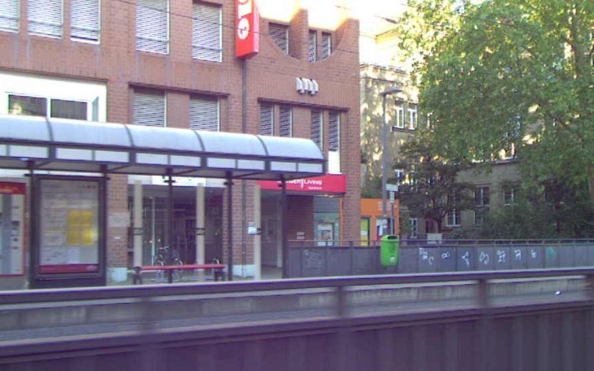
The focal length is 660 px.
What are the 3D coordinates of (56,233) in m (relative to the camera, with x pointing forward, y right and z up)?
(12.10, -4.49, -0.87)

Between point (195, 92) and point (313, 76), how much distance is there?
516 cm

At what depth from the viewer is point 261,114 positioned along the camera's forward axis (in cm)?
2597

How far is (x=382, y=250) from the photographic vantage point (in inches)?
636

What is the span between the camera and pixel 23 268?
11.8m

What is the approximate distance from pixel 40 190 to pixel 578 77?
91.4 feet

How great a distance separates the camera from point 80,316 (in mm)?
10158

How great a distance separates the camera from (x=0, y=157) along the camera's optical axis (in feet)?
38.3

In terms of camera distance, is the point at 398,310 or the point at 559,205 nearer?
the point at 398,310

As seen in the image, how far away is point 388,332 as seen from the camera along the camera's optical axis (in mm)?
9111

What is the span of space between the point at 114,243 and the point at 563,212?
26826 millimetres

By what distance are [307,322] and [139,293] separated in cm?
297

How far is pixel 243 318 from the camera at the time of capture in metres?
10.7

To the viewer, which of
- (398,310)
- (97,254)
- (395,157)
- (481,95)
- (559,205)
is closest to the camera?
(398,310)

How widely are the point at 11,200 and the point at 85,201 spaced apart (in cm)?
156

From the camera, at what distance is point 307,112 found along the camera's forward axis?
2716 centimetres

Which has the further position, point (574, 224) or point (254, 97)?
point (574, 224)

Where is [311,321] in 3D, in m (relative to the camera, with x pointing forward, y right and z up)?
(10.38, 0.20, -2.05)

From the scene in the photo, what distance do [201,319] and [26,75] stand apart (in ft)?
45.1

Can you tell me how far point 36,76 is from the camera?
2099cm

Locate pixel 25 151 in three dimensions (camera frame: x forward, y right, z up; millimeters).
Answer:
(10410, -4362, 519)

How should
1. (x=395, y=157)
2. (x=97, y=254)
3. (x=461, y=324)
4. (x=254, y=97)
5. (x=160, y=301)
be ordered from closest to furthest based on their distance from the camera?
(x=461, y=324), (x=160, y=301), (x=97, y=254), (x=254, y=97), (x=395, y=157)
